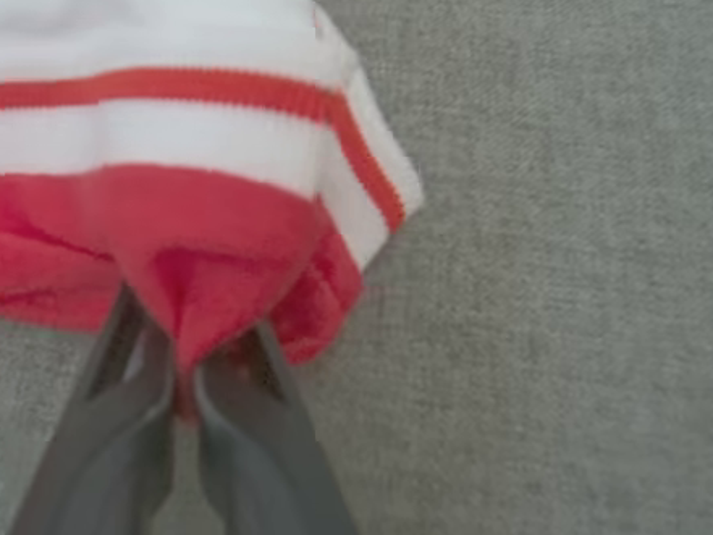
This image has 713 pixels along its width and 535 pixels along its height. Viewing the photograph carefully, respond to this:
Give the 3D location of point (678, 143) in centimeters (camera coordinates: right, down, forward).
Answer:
(5.0, -2.0, 13.5)

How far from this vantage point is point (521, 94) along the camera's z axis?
13.6cm

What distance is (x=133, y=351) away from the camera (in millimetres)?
84

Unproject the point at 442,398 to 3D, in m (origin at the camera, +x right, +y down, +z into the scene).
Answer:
(0.011, 0.017, 0.113)

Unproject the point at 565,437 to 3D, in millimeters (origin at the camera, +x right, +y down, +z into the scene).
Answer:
(27, 22, 113)

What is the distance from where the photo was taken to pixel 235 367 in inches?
3.36

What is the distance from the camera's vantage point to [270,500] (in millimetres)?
68

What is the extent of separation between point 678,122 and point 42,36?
0.340 feet

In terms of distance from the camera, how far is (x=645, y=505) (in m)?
0.111

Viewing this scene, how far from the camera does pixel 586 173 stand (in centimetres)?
13.0

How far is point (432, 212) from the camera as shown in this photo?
12.4 cm

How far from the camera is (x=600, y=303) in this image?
0.122 meters

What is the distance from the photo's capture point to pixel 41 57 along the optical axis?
116mm
